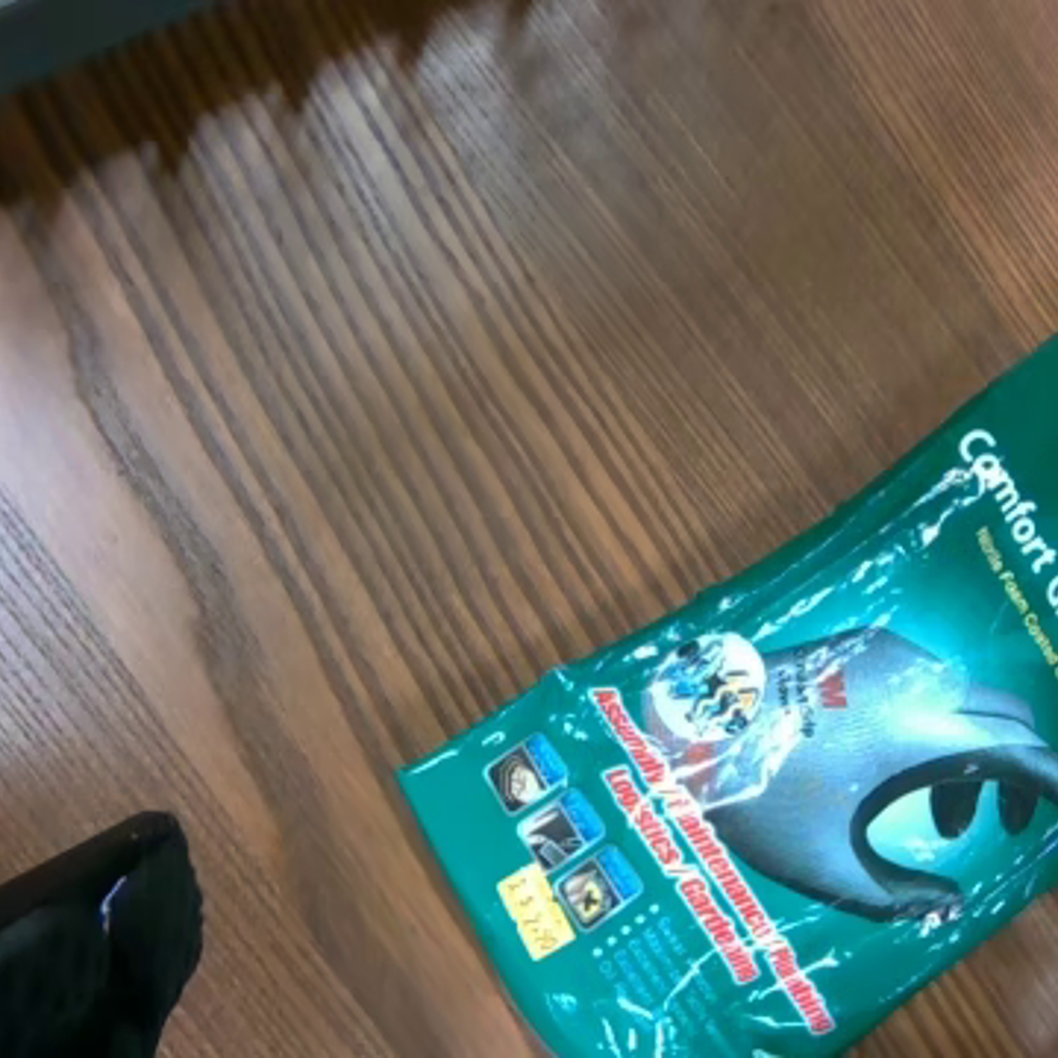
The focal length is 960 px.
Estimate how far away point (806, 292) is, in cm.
29.3
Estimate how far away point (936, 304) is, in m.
0.300
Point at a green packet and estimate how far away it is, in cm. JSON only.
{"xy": [771, 803], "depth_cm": 25.9}
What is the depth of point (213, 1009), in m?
0.247
